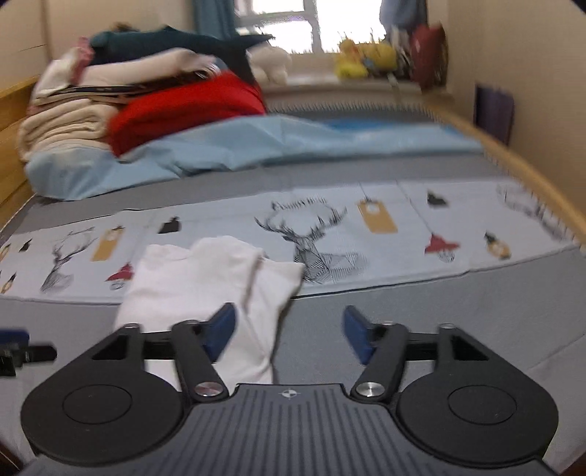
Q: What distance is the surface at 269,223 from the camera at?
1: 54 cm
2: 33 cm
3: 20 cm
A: 1
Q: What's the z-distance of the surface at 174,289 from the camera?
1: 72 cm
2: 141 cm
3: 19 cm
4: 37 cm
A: 4
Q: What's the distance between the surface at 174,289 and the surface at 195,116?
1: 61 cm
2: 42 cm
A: 1
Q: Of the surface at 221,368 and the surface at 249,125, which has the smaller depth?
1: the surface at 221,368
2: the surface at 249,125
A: 1
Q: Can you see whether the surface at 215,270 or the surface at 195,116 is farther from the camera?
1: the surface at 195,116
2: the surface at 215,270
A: 1
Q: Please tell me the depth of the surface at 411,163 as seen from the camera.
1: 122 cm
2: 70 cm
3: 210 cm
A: 2
